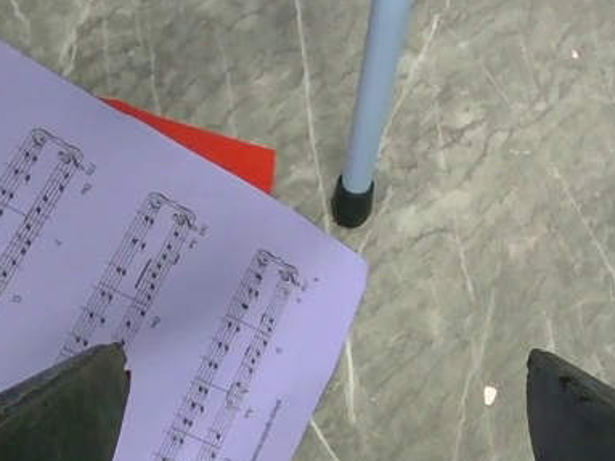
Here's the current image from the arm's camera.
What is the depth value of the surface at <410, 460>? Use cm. 33.2 centimeters.
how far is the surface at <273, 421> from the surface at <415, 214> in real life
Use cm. 13.0 centimeters.
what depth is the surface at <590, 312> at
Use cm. 39.3 centimeters.
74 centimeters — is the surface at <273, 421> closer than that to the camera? Yes.
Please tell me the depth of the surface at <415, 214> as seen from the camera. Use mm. 360 millimeters.
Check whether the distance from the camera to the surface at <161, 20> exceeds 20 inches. No.
